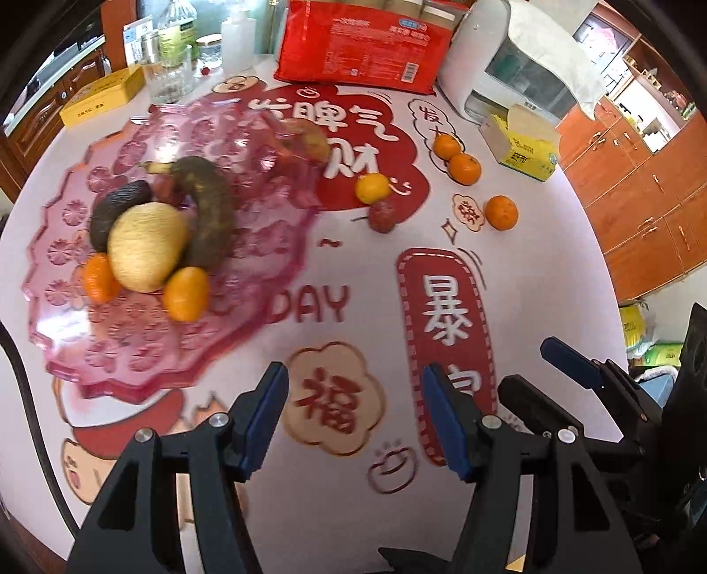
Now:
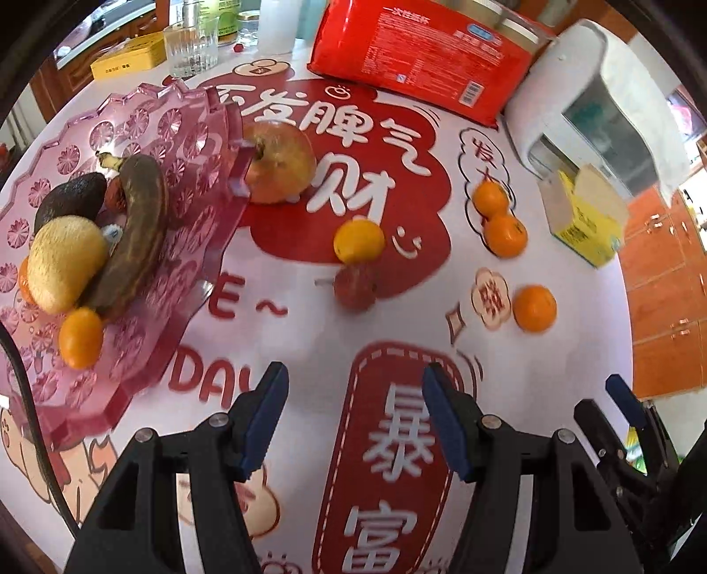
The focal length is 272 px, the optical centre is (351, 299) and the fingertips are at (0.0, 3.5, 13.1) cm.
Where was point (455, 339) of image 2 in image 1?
[454, 240]
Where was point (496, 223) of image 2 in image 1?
[456, 162]
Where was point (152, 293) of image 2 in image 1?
[241, 251]
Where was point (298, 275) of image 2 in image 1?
[339, 219]
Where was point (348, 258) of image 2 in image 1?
[370, 200]
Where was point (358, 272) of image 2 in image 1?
[382, 203]
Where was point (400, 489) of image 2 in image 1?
[459, 352]
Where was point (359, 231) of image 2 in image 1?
[372, 182]
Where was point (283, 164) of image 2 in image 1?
[316, 144]
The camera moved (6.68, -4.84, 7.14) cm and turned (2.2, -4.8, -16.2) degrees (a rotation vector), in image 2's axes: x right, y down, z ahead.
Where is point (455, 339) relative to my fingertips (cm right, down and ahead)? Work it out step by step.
In image 1: (454, 240)
Lens distortion: too large to triangulate
Depth ≈ 20.2 cm
Right of the camera ≈ 8.2 cm
Down from the camera ≈ 3.1 cm
From the fingertips = (right, down, depth) − fingertips = (8.2, 3.1, 20.2) − (0.0, 3.5, 13.1) = (8.2, -0.4, 7.1) cm
Between the fingers? no
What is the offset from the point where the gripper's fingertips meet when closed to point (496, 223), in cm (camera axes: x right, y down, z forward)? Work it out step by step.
In image 1: (456, 162)
Lens distortion: too large to triangulate
Depth ≈ 21.9 cm
Right of the camera ≈ 13.4 cm
Down from the camera ≈ -7.0 cm
From the fingertips = (right, down, depth) − fingertips = (13.4, -7.0, 21.9) − (0.0, 3.5, 13.1) = (13.4, -10.5, 8.8) cm
Between the fingers? no
